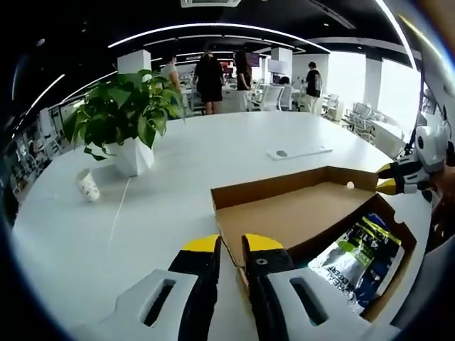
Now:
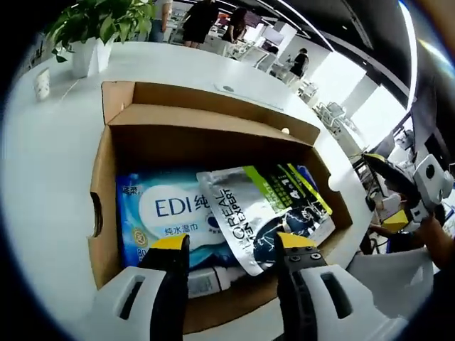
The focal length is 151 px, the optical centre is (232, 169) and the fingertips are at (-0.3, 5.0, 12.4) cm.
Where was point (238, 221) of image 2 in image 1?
[344, 285]
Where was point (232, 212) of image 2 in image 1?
[339, 281]
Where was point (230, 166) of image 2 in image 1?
[326, 245]
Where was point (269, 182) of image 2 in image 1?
[356, 246]
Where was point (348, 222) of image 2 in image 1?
[413, 242]
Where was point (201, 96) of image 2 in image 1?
[271, 183]
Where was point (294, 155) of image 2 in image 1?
[365, 209]
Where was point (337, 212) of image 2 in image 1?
[404, 239]
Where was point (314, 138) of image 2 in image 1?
[375, 184]
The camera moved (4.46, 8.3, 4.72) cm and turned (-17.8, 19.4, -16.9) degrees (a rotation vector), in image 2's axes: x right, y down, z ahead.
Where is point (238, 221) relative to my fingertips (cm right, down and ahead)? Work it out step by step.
Same point in image 1: (344, 285)
Lens distortion: too large to triangulate
Depth ≈ 13.8 cm
Right of the camera ≈ 0.6 cm
Down from the camera ≈ 5.1 cm
From the fingertips = (right, down, depth) − fingertips = (0.6, 5.1, 13.8) − (-0.3, 5.0, 12.4) = (0.9, 0.1, 1.4) cm
Between the fingers? maybe
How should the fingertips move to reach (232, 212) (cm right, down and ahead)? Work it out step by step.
Same point in image 1: (339, 281)
Lens distortion: too large to triangulate
Depth ≈ 14.3 cm
Right of the camera ≈ -0.1 cm
Down from the camera ≈ 4.3 cm
From the fingertips = (right, down, depth) − fingertips = (-0.1, 4.3, 14.3) − (-0.3, 5.0, 12.4) = (0.2, -0.7, 1.9) cm
Between the fingers? no
